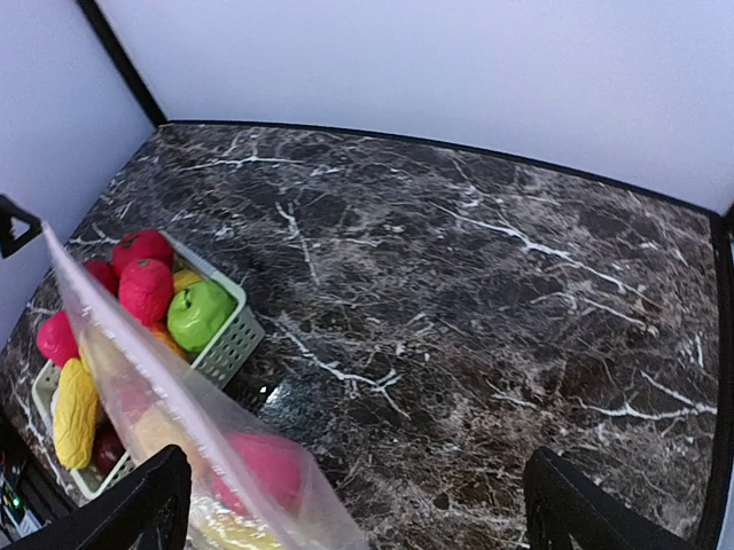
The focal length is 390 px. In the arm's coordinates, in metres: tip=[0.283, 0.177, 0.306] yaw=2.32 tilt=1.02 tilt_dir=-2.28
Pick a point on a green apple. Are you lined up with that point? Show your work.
Green apple: at (202, 306)
Spot straight below the gripper: (413, 491)
Error right in the picture ≈ -0.196 m
Error up in the picture ≈ 0.170 m
Picture right, in the arm's axes = (cos(yaw), sin(yaw)) = (cos(2.32), sin(2.32)) = (-0.681, 0.732)
Picture up, in the arm's axes = (-sin(yaw), cos(yaw)) = (-0.732, -0.681)
Move = error right × picture right + error up × picture up = -0.196 × (-0.681, 0.732) + 0.170 × (-0.732, -0.681) = (0.009, -0.259) m
Goal = tip + move = (0.283, 0.177) + (0.009, -0.259) = (0.292, -0.082) m
Distance to move = √(0.009² + (-0.259)²) = 0.259 m
Lined up (within 0.02 m)? 0.259 ≥ 0.02, so no
